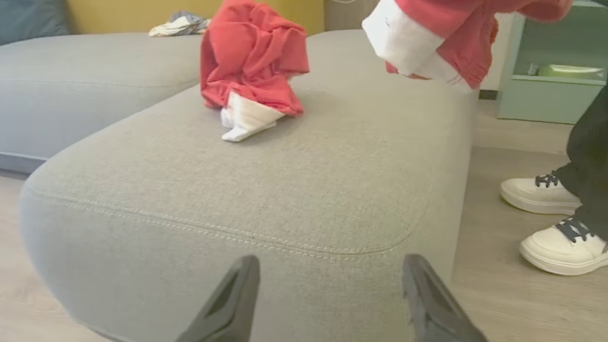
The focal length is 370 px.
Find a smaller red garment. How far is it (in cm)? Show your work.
Position in the image: (252, 43)
Edges: (202, 44), (306, 55)
Size in pixels = sqrt((306 - 202)**2 + (55 - 44)**2) = 105 px
Real size ~ 13.0 cm
Distance from the camera = focal length * real size / size in pixels = 370 * 13.0 / 105 = 45.8 cm
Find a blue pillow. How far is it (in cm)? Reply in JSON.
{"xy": [16, 13], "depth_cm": 128.1}
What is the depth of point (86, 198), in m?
0.412
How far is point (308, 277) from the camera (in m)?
0.334
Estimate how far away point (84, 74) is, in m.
0.872
